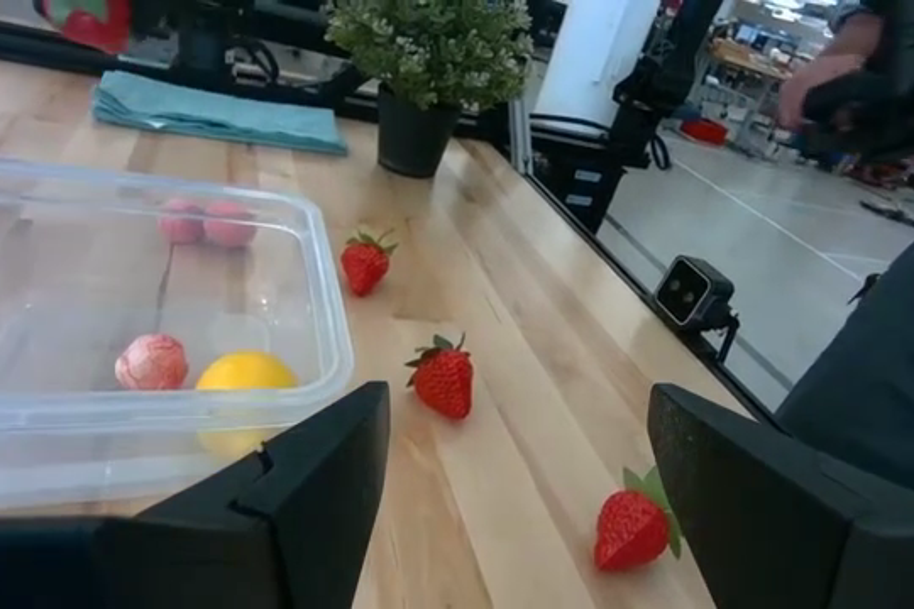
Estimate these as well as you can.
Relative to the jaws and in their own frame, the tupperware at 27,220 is 23.8 cm left, 0.4 cm up and 17.9 cm forward.
